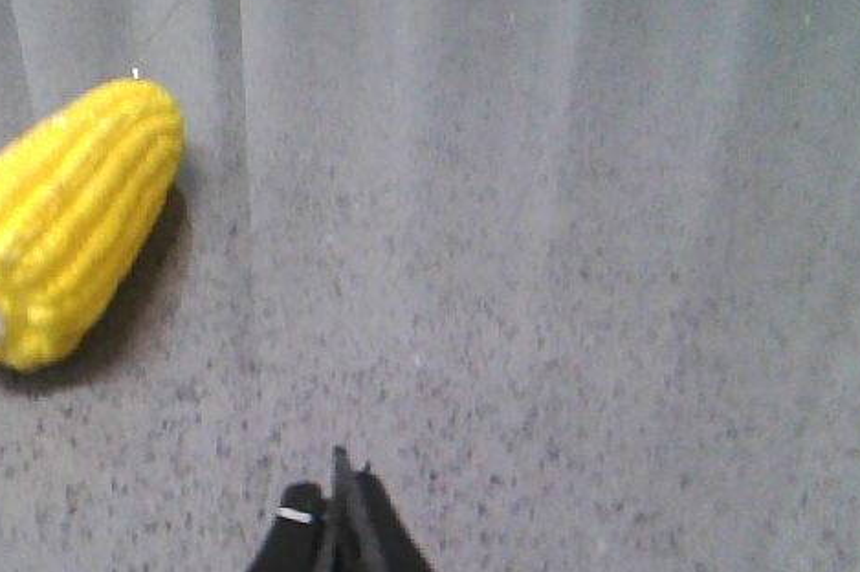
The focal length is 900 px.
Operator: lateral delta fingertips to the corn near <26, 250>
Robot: left by 8.0 cm
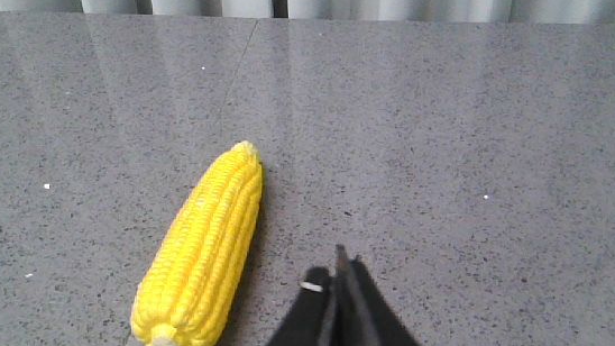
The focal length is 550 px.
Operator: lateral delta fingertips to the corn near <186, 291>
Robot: left by 7.7 cm
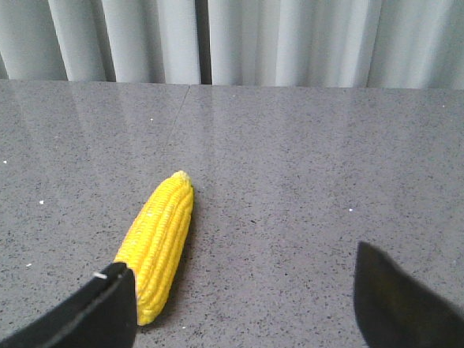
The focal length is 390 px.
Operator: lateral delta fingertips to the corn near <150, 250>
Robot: left by 7.5 cm
